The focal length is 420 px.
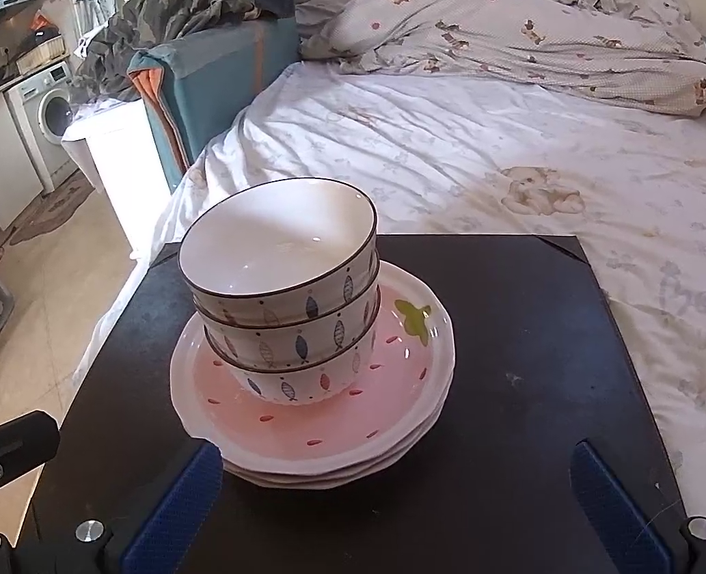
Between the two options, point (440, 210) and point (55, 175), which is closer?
point (440, 210)

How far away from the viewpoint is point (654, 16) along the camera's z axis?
33.79 inches

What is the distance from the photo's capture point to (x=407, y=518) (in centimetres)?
22.2

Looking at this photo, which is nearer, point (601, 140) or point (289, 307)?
point (289, 307)

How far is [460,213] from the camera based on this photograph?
0.472 m

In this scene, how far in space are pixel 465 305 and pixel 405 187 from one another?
224mm

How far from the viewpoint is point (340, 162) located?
0.604m

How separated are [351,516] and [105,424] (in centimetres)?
21.8

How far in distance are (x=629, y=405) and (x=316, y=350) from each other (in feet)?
0.760

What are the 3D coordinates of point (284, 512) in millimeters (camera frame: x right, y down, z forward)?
(-45, 138, 233)

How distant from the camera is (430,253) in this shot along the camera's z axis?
0.417 metres

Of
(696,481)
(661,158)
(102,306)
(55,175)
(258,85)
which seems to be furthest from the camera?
(55,175)

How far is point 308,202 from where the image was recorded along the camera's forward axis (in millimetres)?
260

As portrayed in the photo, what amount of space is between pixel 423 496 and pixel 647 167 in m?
0.599

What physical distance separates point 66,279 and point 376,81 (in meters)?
1.300

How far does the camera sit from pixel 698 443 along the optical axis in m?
0.211

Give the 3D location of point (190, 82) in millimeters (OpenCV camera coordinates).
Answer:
(-277, -343, 611)

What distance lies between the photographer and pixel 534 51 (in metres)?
0.889

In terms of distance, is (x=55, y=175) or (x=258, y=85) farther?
(x=55, y=175)

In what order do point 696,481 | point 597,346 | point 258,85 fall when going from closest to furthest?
point 696,481 → point 597,346 → point 258,85

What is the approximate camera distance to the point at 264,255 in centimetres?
25.8

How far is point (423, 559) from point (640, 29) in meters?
1.266

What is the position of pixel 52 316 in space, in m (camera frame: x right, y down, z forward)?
(-1.052, 0.075, 1.197)
